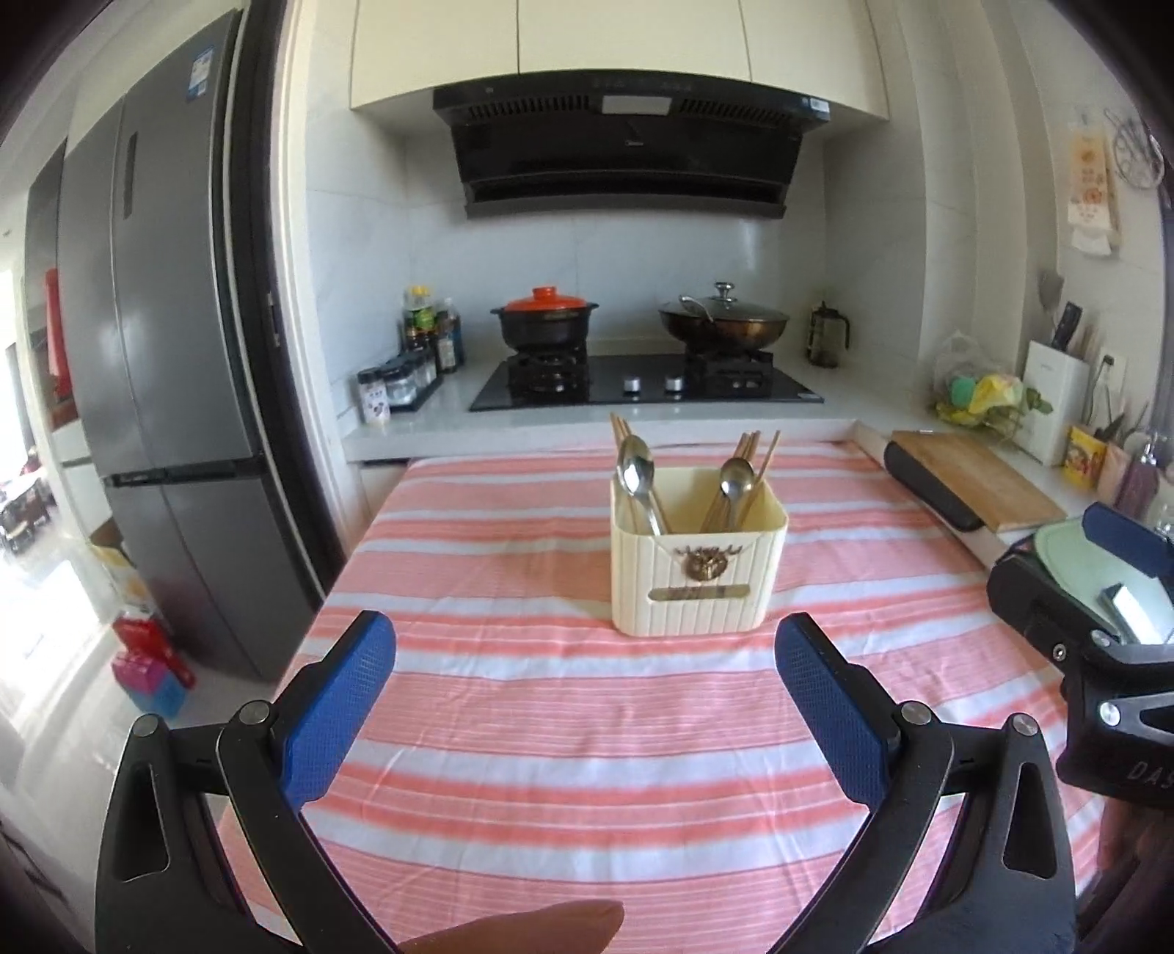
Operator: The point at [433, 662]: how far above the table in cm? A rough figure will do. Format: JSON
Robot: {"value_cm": 0}
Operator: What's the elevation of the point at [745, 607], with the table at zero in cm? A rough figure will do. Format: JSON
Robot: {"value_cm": 3}
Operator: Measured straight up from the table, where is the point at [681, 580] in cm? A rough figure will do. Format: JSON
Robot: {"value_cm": 7}
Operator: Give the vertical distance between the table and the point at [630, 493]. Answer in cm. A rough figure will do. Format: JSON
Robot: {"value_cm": 11}
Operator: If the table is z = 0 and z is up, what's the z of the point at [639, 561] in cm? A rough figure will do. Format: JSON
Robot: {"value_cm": 9}
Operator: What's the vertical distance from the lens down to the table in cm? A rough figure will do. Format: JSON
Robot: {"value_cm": 34}
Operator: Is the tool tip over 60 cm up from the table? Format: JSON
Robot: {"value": false}
